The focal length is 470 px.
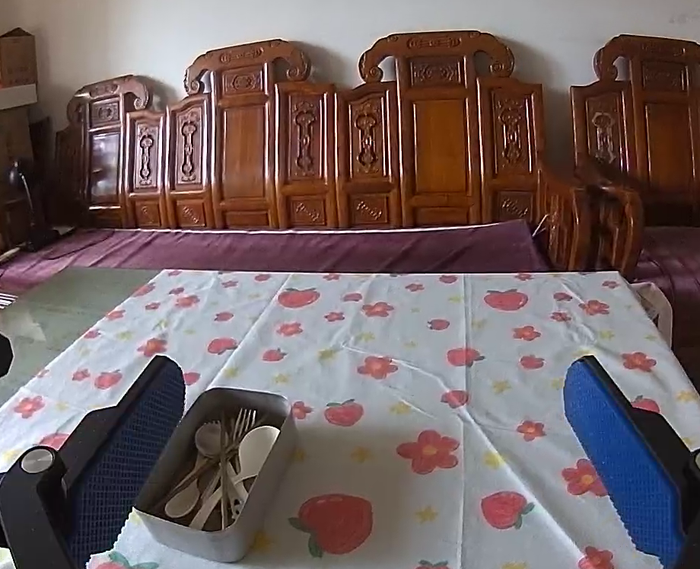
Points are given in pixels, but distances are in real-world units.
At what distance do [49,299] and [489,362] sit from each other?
0.957 metres

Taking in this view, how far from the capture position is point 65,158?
1.839 meters

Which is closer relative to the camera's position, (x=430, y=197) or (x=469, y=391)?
(x=469, y=391)

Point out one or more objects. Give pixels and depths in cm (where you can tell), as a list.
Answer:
- white spoon (259, 442)
- rectangular metal tin (233, 526): 36.7 cm

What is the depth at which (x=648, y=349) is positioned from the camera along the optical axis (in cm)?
59.9

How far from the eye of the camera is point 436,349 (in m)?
0.690

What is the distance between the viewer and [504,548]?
368 millimetres

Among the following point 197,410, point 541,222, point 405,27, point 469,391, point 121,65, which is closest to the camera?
point 197,410

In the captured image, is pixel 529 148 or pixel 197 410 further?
pixel 529 148

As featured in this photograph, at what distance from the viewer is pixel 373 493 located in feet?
1.495

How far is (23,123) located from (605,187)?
7.667 ft

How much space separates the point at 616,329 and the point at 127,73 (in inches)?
77.84

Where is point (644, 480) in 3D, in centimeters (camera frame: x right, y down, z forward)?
(5.6, 4.0, 7.2)

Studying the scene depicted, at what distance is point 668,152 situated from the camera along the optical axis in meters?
1.256

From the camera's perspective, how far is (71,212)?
1878mm

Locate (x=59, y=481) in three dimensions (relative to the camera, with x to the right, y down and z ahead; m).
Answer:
(-0.053, 0.038, 0.069)

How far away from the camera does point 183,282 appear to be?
98.8 centimetres

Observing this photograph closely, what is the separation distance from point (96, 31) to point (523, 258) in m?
1.971
